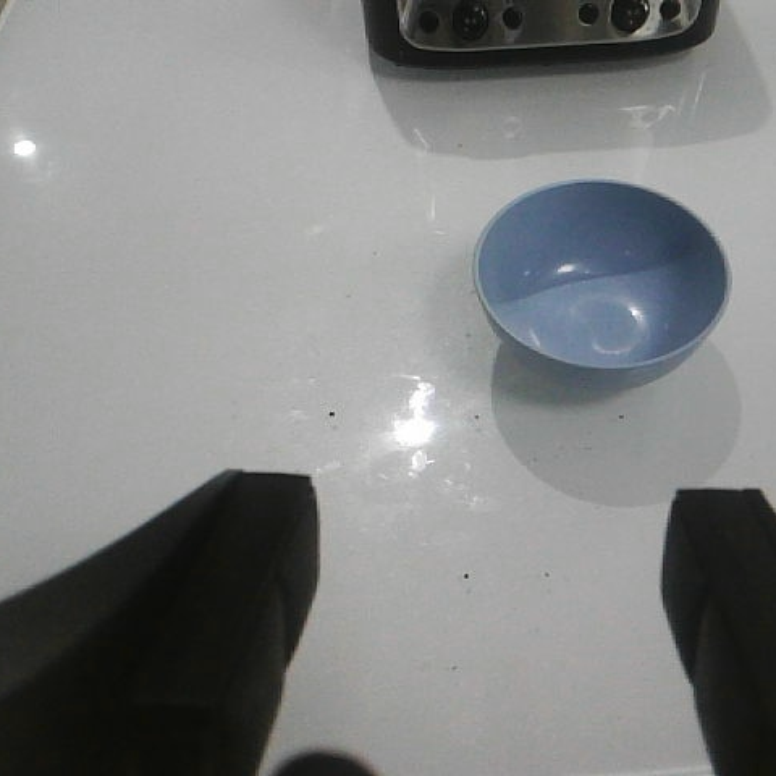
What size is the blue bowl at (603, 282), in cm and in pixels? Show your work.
Physical size: about 13.0 cm
Edge pixels: (488, 225), (705, 334)
Size in the image = sqrt((705 - 488)^2 + (334 - 225)^2) = 243 px
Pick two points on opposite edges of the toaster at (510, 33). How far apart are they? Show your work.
Physical size: about 25.8 cm
Edge pixels: (367, 33), (710, 33)
Size in the image = 710 - 367 = 343 px
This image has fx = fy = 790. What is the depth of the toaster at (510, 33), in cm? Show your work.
Depth = focal length * physical size / size in the image = 790 * 25.8 / 343 = 59.4 cm
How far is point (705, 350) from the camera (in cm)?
45.4
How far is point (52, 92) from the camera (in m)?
0.61
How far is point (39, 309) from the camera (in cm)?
47.8
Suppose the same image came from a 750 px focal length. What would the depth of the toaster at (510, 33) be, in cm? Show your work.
Depth = focal length * physical size / size in the image = 750 * 25.8 / 343 = 56.4 cm
